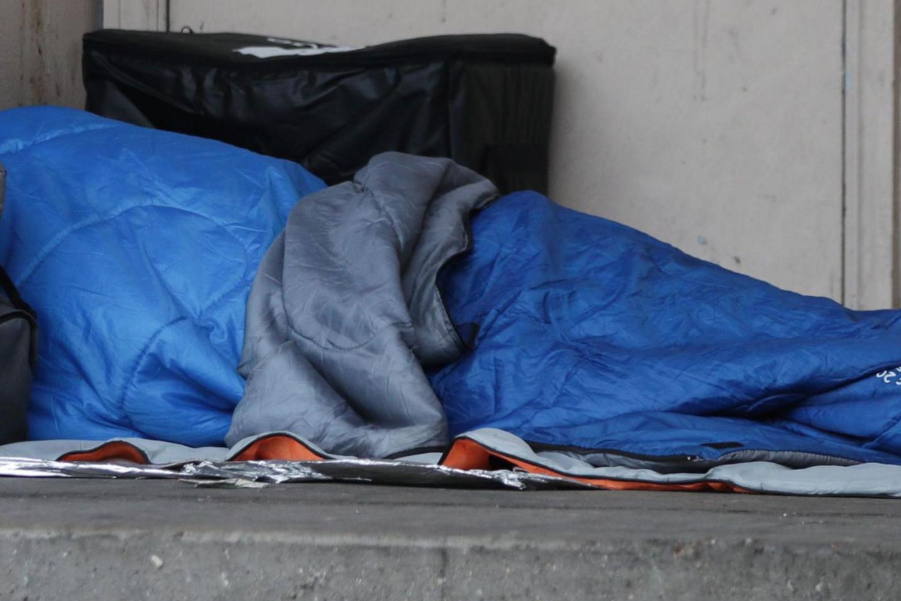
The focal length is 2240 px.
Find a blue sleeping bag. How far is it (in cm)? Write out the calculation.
Location: (136, 268)
Opposite edges: (117, 122), (158, 439)
Span in pixels = sqrt((158 - 117)^2 + (439 - 122)^2) = 320 px
Real span ≈ 43.7 cm
Depth = focal length * real span / span in pixels = 2240 * 43.7 / 320 = 305.9 cm
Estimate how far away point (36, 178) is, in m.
3.20
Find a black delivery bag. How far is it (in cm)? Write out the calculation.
Location: (337, 98)
Opposite edges: (84, 75), (547, 114)
Span in pixels = sqrt((547 - 84)^2 + (114 - 75)^2) = 465 px
Real span ≈ 75.6 cm
Depth = focal length * real span / span in pixels = 2240 * 75.6 / 465 = 364.2 cm
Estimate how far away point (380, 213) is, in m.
2.96
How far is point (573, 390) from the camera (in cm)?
275.5
